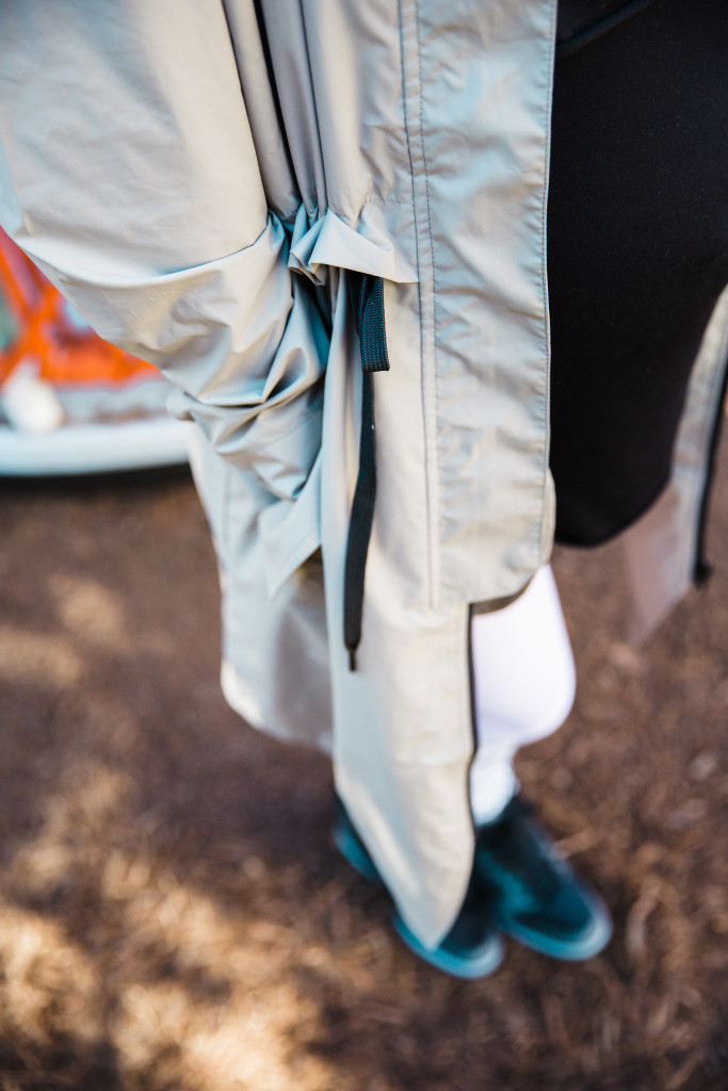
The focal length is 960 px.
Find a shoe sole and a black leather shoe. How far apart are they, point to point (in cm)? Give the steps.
Shoe sole: pixel (407, 937), depth: about 101.7 cm
Black leather shoe: pixel (466, 929), depth: about 98.9 cm
Offset across the image: about 6.2 cm
Depth offset = 101.7 - 98.9 = 2.8 cm
Total distance = sqrt(offset across the image^2 + depth offset^2) = sqrt(6.2^2 + 2.8^2) = 6.8 cm
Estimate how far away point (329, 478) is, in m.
0.661
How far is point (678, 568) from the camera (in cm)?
98.7
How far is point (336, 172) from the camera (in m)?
0.593
